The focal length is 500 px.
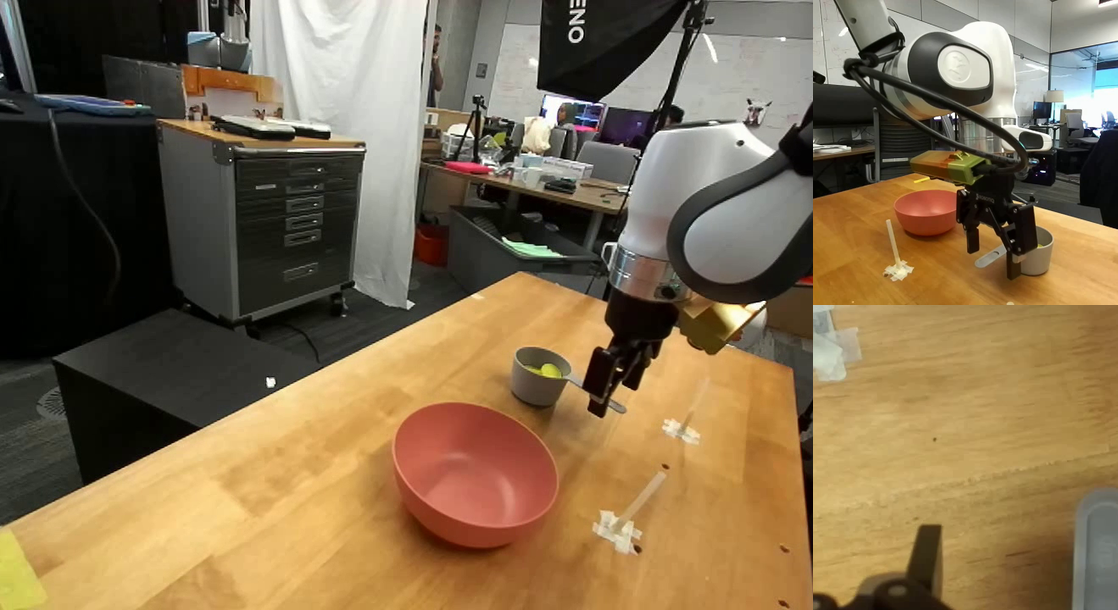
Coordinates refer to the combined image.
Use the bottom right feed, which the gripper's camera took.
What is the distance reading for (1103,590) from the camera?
0.158m

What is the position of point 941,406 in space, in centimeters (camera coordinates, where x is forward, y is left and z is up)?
(20.9, 1.0, 2.1)

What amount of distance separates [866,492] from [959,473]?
0.043m

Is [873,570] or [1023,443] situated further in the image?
[873,570]

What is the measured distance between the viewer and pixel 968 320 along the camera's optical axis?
0.200m

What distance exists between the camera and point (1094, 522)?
15.3 cm

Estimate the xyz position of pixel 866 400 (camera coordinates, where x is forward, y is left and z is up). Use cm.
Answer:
(21.3, 4.1, 2.4)

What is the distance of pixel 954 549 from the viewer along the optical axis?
0.225 metres

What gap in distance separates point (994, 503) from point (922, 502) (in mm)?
32

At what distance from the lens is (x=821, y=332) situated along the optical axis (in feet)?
0.682

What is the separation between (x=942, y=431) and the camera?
21.2 centimetres

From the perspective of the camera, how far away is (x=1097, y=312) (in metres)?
0.193

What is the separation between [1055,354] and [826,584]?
0.150m

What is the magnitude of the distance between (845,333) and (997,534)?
0.349 ft

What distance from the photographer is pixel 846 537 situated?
0.230 meters

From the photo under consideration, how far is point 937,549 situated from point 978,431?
8.1 cm

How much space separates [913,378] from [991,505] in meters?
0.064

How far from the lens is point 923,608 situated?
108 mm

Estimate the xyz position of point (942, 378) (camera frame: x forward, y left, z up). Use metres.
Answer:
(0.206, 0.009, 0.032)

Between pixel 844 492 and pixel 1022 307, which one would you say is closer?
pixel 1022 307
